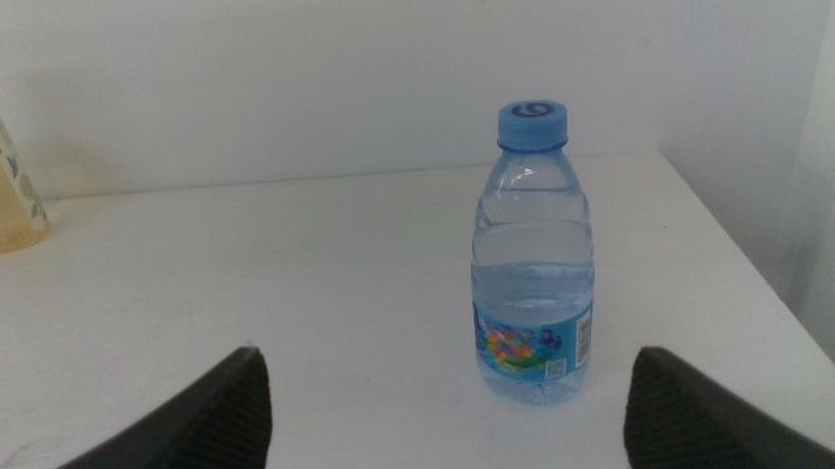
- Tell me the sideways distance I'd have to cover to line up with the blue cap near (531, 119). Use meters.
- Lining my fingers up with the blue cap near (531, 119) takes a sideways move of 0.041 m right.
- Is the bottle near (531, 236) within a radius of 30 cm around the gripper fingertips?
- Yes
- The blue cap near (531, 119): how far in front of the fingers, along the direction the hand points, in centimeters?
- The gripper's remaining advance to be level with the blue cap near (531, 119) is 15.3 cm.
